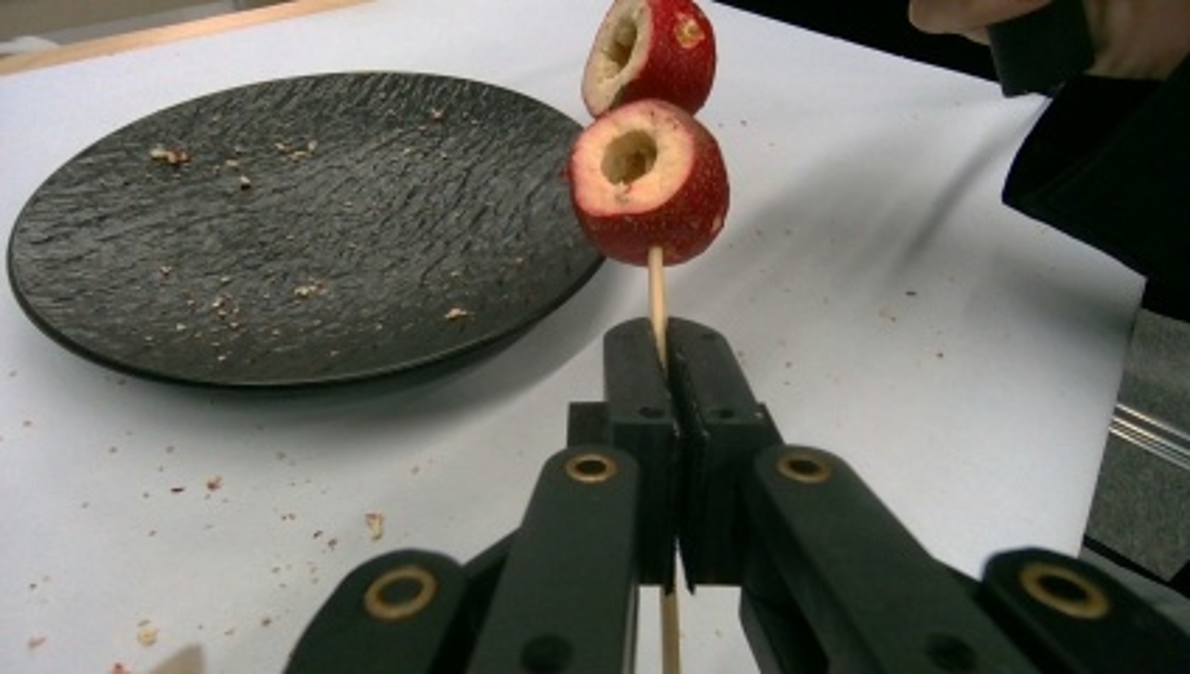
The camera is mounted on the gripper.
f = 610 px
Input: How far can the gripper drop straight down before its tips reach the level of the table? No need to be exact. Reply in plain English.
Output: The tips are 7 cm up.
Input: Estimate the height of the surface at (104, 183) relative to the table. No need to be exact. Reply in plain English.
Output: It's 2 cm up.
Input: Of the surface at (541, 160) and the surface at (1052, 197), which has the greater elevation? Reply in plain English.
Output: The surface at (1052, 197) is higher.
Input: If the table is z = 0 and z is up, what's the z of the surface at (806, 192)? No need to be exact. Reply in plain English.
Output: Its height is 0 cm.
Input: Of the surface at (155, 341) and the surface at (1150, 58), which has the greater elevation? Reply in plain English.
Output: The surface at (1150, 58) is higher.
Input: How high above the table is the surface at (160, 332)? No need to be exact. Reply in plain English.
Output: Its height is 2 cm.
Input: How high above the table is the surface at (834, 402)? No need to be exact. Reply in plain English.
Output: Its height is 0 cm.
